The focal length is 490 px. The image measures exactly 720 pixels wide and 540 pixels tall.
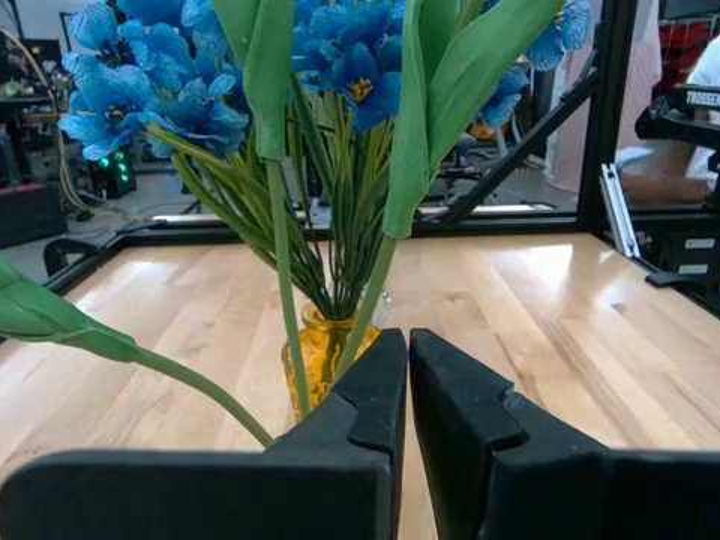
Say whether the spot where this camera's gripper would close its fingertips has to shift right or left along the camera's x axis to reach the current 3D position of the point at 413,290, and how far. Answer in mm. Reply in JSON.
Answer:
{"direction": "right", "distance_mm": 53}

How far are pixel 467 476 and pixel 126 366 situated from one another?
43.9cm

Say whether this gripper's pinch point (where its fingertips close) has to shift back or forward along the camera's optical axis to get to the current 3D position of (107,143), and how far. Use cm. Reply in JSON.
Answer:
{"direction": "forward", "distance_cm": 3.1}

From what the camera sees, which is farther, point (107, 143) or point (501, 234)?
point (501, 234)

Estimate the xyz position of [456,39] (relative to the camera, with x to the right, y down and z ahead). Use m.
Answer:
(0.023, -0.055, 0.117)

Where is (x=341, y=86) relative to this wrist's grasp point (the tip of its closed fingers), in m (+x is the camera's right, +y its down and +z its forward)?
(-0.017, -0.085, 0.062)

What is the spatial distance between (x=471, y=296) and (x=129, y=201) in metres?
4.721

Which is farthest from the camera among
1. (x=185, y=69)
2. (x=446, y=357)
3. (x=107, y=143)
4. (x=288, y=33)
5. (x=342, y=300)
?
(x=342, y=300)

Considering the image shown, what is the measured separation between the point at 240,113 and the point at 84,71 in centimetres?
5.8

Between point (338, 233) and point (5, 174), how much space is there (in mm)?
4544

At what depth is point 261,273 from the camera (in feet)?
2.115

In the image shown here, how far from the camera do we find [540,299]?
0.544m

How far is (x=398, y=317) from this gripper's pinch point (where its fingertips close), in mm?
408

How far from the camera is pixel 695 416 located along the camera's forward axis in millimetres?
353

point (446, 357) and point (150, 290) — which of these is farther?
point (150, 290)

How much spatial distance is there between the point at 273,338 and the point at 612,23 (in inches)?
24.10

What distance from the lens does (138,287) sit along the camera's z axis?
24.11 inches

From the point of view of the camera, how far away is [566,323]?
1.615ft

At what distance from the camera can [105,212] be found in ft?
14.020

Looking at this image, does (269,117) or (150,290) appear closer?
(269,117)

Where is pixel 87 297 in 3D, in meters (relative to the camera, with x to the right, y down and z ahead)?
(-0.330, 0.034, 0.586)

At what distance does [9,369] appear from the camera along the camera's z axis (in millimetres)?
440

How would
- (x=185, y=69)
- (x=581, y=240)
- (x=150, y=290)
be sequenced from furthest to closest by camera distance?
(x=581, y=240)
(x=150, y=290)
(x=185, y=69)

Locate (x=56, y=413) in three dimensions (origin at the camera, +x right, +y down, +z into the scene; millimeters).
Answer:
(-239, 113, 380)

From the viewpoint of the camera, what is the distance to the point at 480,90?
0.389 feet

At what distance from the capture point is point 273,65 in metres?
0.161
